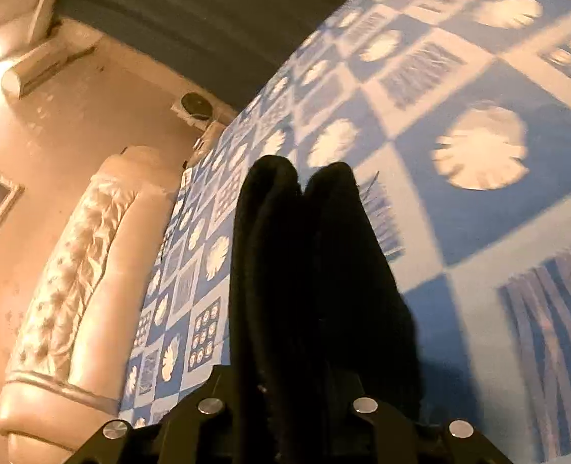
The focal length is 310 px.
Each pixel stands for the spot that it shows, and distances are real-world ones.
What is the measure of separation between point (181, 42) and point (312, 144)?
2.621m

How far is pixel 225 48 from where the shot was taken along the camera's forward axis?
8.332 feet

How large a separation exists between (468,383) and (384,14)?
975mm

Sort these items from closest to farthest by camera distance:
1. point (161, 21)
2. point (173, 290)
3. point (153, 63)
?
point (173, 290) < point (161, 21) < point (153, 63)

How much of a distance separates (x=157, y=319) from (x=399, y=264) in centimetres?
106.3

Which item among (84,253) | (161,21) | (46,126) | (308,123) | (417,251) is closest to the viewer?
(417,251)

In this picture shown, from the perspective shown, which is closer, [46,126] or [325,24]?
[325,24]

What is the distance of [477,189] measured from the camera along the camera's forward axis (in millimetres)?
300

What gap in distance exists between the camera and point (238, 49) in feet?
8.346

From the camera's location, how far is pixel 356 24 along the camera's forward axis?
0.898m

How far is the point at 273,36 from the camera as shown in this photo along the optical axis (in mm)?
2445

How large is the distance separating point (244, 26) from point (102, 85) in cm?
142.6

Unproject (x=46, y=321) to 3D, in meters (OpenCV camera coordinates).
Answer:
(-1.144, 0.387, 1.129)

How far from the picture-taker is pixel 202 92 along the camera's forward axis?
283.9cm

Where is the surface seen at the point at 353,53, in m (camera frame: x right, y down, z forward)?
(0.187, -0.514, 0.779)

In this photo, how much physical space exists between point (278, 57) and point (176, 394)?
2792 millimetres

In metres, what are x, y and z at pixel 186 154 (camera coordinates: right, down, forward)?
(-0.817, -0.656, 2.473)

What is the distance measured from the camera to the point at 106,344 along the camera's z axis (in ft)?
3.898

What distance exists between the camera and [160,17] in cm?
224.9

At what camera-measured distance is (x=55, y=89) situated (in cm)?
207.4

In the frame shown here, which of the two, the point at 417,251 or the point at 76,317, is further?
the point at 76,317

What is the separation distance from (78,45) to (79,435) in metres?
3.504

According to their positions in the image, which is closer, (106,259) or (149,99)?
(106,259)
